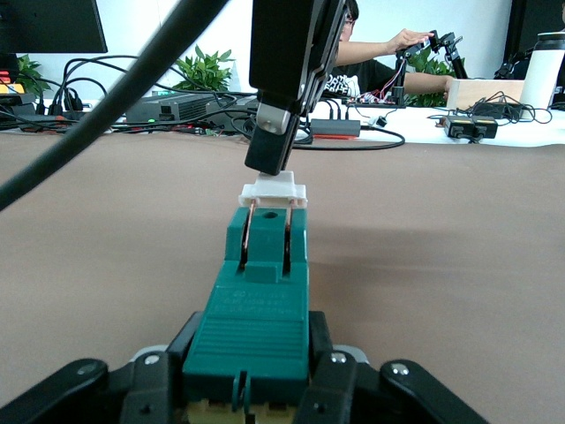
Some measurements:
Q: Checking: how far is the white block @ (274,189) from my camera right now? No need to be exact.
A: 209 mm.
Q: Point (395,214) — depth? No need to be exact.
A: 311 mm.
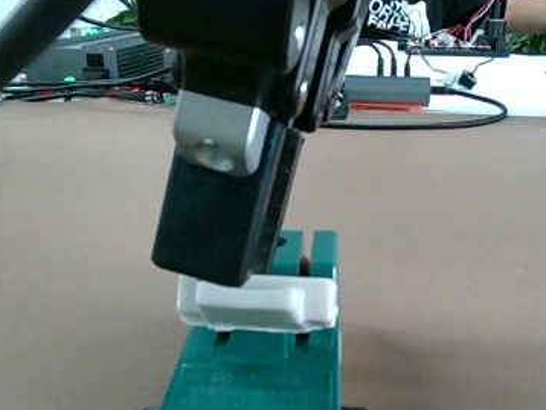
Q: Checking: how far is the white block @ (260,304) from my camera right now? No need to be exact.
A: 141 mm.
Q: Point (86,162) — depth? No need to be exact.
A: 446 mm.
